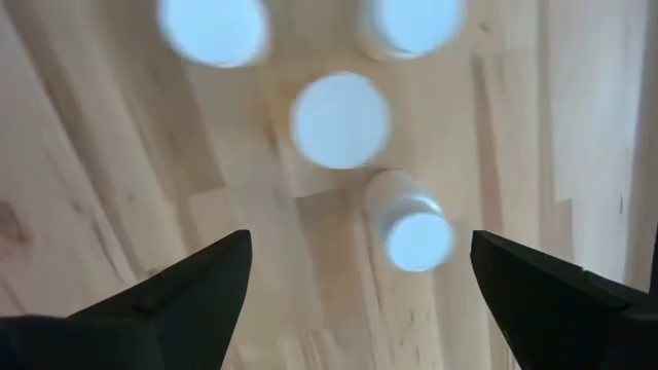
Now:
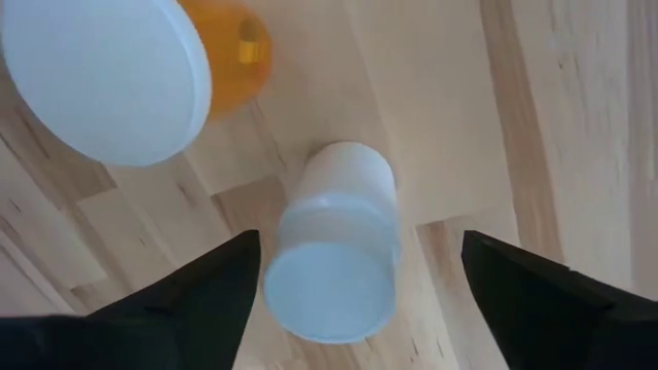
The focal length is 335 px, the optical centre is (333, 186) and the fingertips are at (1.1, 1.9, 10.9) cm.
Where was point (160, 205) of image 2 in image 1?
[256, 203]
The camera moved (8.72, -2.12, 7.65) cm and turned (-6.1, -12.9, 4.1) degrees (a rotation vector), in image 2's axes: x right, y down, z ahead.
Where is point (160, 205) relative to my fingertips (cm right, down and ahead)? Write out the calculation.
In image 1: (256, 203)
Lens distortion: small
Without the rotation = (256, 203) rotated by (6.1, 12.9, -4.1) degrees = (333, 170)
Parallax in x = 333 - 160 = 173 px
Pixels from centre = 333 - 333 = 0 px
Depth = (focal length * move right - pixels from centre * move ahead) / parallax = (335 * 8.72 - 0 * 7.65) / 173 = (2921.2 - 0) / 173 = 2921.2 / 173 = 16.9 cm
Right of the camera = (x - centre x) * depth / focal length = (160 - 333) * 16.9 / 335 = -8.7 cm
Down from the camera = (y - centre y) * depth / focal length = (205 - 186) * 16.9 / 335 = 1.0 cm
Offset = (right, down, depth) - fingertips = (-8.7, 1.0, 16.9) - (1.1, 1.9, 10.9) = (-9.8, -0.9, 6.0) cm
Would the fingertips close on that exact spot? no
